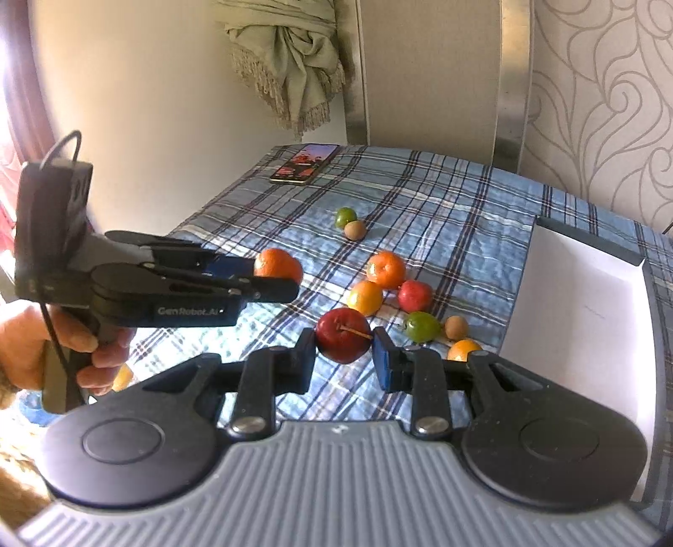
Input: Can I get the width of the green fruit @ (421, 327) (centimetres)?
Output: approximately 3.0cm
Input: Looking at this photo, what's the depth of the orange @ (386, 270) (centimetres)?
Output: approximately 29.9cm
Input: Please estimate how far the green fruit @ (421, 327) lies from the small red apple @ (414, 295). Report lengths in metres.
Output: approximately 0.032m
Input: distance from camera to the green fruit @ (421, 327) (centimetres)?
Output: approximately 25.5cm
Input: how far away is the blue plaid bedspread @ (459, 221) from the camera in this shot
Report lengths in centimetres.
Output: approximately 39.5cm
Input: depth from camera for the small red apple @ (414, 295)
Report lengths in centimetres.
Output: approximately 27.4cm
